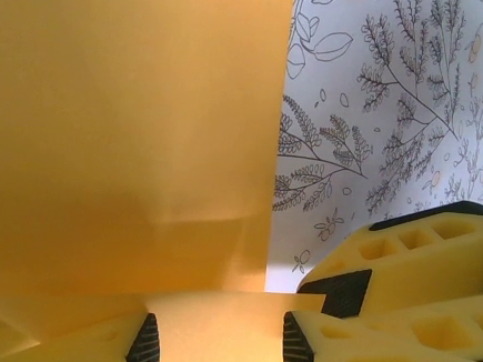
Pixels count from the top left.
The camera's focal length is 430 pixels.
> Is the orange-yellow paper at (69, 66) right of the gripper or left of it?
left
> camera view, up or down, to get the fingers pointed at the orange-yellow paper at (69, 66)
up
